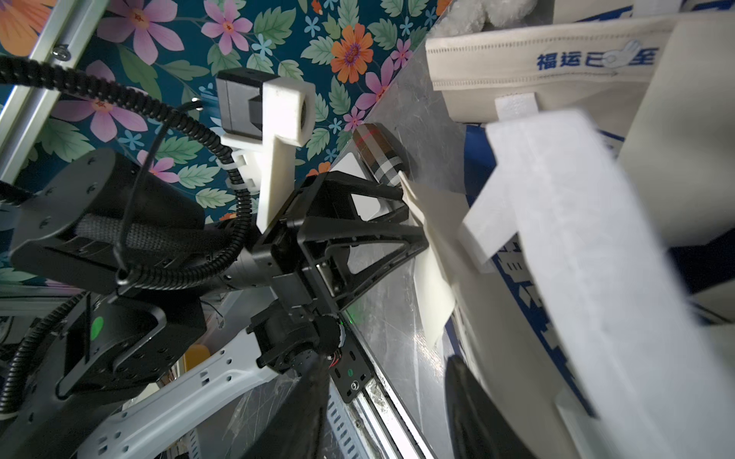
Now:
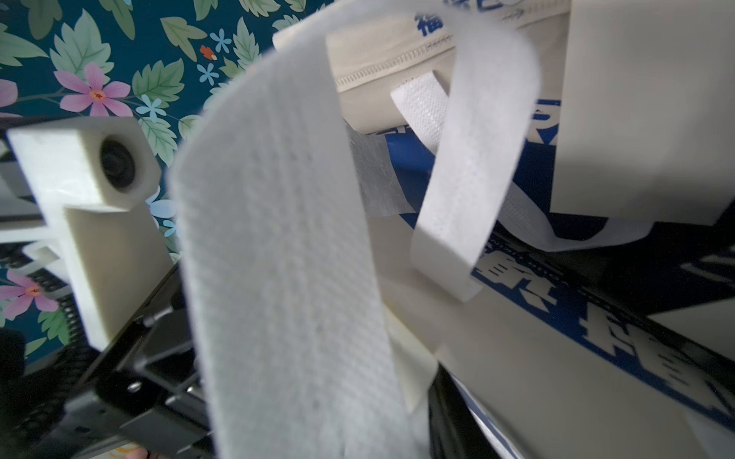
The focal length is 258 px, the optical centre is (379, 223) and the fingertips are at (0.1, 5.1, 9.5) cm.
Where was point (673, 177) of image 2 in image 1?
[689, 215]
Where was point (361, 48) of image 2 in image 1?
[490, 65]
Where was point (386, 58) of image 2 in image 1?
[504, 77]
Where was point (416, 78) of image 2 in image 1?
[519, 94]
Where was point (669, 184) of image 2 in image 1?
[685, 220]
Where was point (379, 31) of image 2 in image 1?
[509, 59]
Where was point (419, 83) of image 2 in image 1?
[521, 99]
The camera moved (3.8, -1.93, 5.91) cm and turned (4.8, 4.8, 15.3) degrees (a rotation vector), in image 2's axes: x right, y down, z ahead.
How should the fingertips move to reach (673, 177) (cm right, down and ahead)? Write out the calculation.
In image 1: (689, 215)
Lens distortion: small
Corrected for the turn = (689, 215) rotated by (-4.8, -4.8, -15.3) degrees = (629, 165)
Shift in x = 629 − 673 = -44 px
Pixels from centre = 629 − 379 = 250 px
Depth = (focal length × move right − pixels from centre × move ahead) ÷ shift = (258 × 3.8 − 250 × 5.91) ÷ (-44) = (980.4 − 1477.5) ÷ (-44) = -497.1 ÷ (-44) = 11.3 cm
Right of the camera ≈ 13.0 cm
Down from the camera ≈ -1.9 cm
Offset = (right, down, depth) − fingertips = (13.0, -1.9, 11.3) − (0.1, 5.1, 9.5) = (12.9, -7.0, 1.8) cm
Would closing now pinch that exact spot? no
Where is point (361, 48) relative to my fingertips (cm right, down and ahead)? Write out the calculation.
In image 1: (490, 65)
Lens distortion: small
Corrected for the turn = (490, 65) rotated by (-4.8, -4.8, -15.3) degrees = (422, 78)
Shift in x = 422 − 361 = 61 px
Pixels from centre = 422 − 379 = 43 px
Depth = (focal length × move right − pixels from centre × move ahead) ÷ shift = (258 × 3.8 − 43 × 5.91) ÷ 61 = (980.4 − 254.13) ÷ 61 = 726.27 ÷ 61 = 11.9 cm
Right of the camera ≈ -0.8 cm
Down from the camera ≈ -7.6 cm
Offset = (right, down, depth) − fingertips = (-0.8, -7.6, 11.9) − (0.1, 5.1, 9.5) = (-0.9, -12.7, 2.4) cm
Would closing now pinch that exact spot? no
